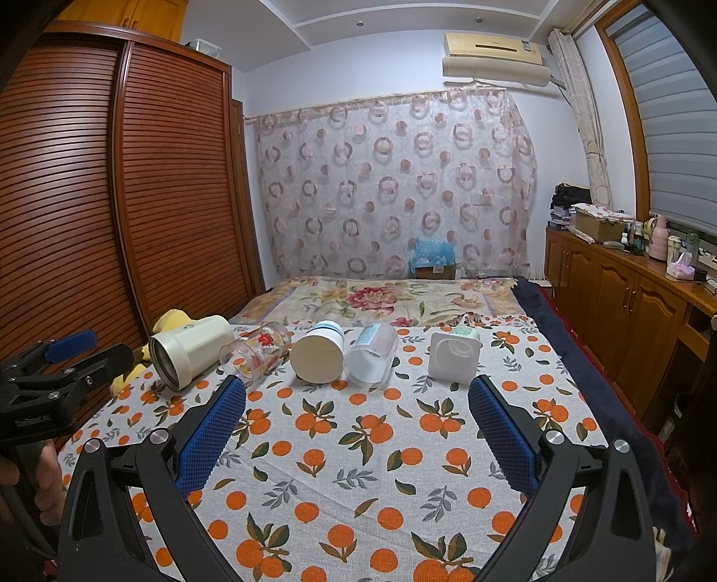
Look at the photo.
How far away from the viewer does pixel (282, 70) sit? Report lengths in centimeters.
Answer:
178.9 centimeters
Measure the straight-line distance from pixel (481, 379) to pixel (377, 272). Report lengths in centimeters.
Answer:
223.7 centimeters
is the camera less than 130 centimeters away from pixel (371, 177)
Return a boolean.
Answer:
False
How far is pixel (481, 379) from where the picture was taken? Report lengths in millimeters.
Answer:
102 millimeters
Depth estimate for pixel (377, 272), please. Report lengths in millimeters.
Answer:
2318 millimeters
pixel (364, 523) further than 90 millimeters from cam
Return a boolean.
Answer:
True
